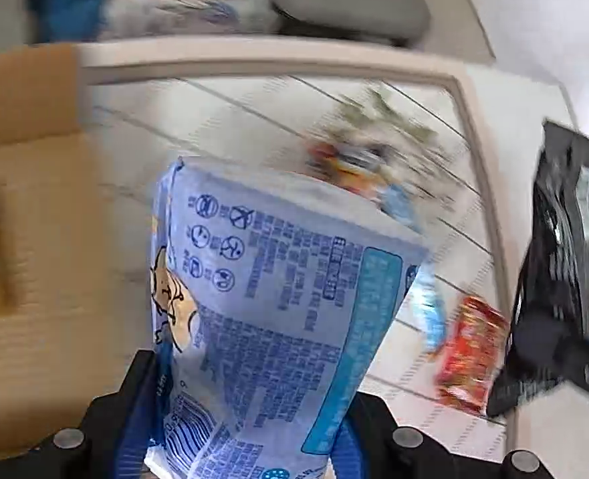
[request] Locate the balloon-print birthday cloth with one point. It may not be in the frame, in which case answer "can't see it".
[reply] can't see it
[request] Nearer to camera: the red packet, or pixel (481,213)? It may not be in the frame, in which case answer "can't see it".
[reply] red packet
